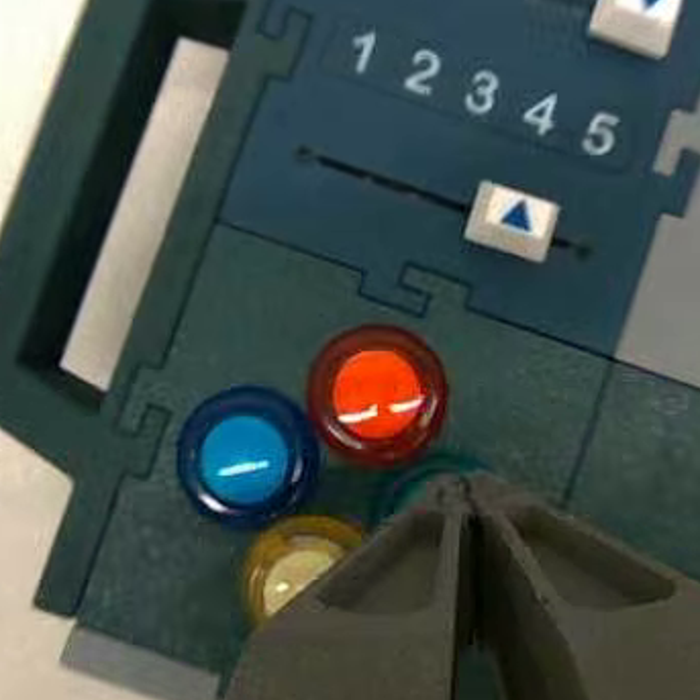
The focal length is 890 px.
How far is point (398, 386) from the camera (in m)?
0.20
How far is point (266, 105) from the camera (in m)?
0.21
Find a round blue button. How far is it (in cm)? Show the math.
Location: (245, 452)
Edges: (244, 415), (244, 505)
Size in pixels = 505 - 415 = 90 px
Real size ~ 2.0 cm
Distance = focal length * real size / size in pixels = 890 * 2.0 / 90 = 19.8 cm
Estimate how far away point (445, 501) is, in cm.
12.3
